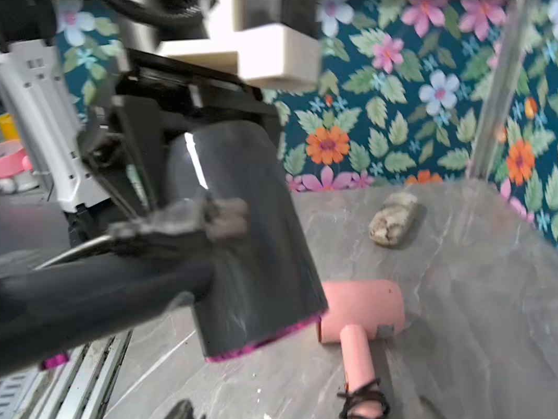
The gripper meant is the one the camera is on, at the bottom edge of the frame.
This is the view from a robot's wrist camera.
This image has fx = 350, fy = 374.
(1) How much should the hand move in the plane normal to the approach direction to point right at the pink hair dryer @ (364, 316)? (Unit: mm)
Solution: Move 91 millimetres right and 219 millimetres down.
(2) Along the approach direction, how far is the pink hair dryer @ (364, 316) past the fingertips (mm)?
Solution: It's 289 millimetres.
